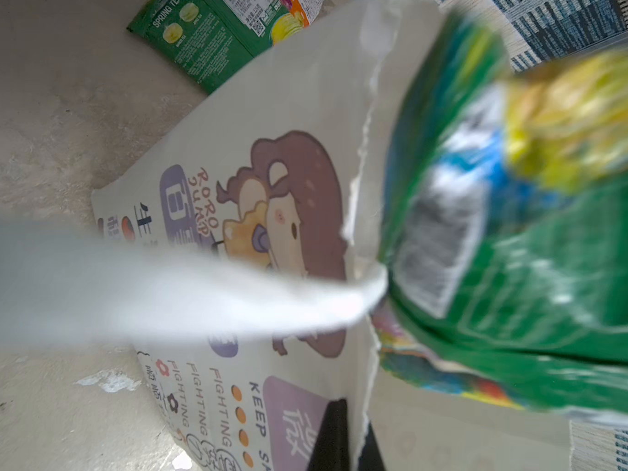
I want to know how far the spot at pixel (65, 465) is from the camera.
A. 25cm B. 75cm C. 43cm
A
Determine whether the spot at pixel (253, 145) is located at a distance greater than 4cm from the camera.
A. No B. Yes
B
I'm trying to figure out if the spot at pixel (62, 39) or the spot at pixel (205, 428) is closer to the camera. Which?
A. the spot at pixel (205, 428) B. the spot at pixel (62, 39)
A
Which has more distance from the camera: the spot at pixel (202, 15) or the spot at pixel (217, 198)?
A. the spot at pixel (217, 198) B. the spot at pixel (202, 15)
B
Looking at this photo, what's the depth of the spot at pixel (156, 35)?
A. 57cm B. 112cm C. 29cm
C
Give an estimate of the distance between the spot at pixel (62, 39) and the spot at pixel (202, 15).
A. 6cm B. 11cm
B
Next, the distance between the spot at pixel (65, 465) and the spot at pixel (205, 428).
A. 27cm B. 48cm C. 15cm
C
